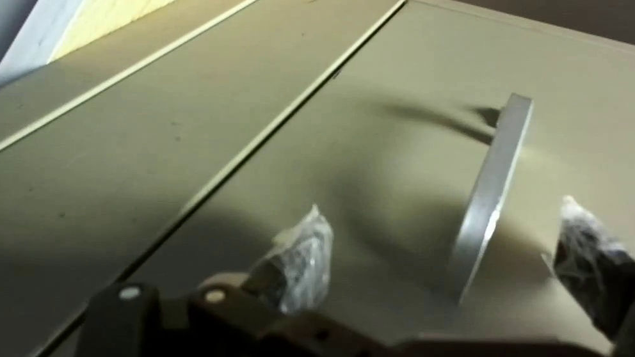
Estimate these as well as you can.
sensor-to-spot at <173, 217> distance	187 mm
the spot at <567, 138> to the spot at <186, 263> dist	187 mm
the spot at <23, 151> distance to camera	212 mm
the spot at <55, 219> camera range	185 mm
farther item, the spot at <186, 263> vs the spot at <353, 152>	the spot at <353, 152>
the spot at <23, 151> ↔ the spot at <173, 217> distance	81 mm
